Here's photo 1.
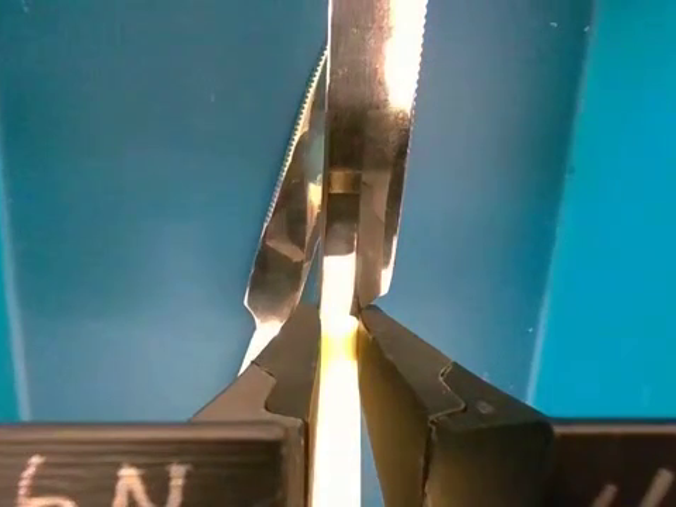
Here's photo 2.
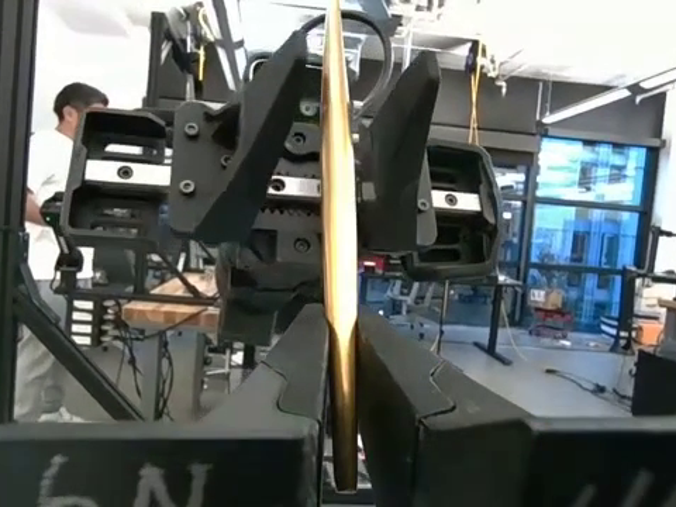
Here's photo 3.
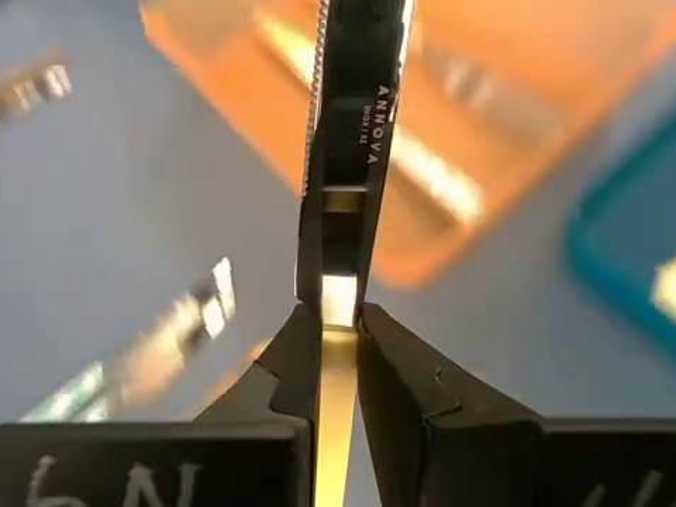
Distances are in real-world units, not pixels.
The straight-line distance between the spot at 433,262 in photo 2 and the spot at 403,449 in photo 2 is 15.3cm.
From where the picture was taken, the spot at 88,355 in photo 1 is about 13.7cm away.
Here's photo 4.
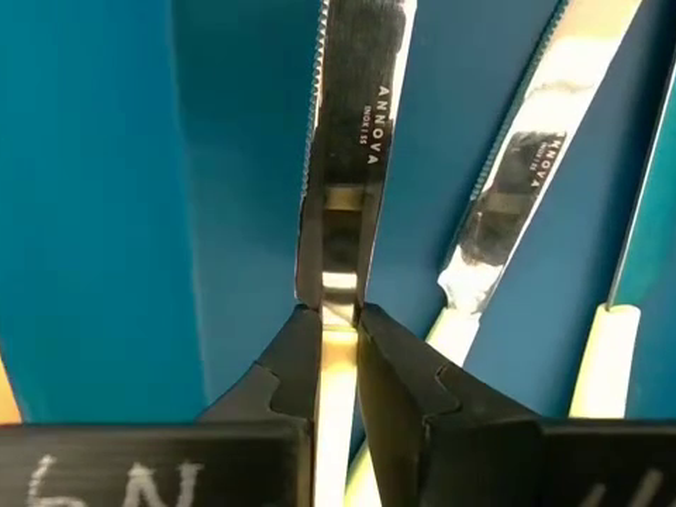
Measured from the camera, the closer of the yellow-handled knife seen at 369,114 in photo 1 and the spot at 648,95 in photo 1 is the yellow-handled knife seen at 369,114 in photo 1.
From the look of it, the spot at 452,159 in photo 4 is 12.2cm from the camera.
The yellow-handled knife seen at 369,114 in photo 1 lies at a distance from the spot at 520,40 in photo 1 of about 6.9cm.
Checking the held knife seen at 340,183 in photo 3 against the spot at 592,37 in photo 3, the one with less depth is the held knife seen at 340,183 in photo 3.
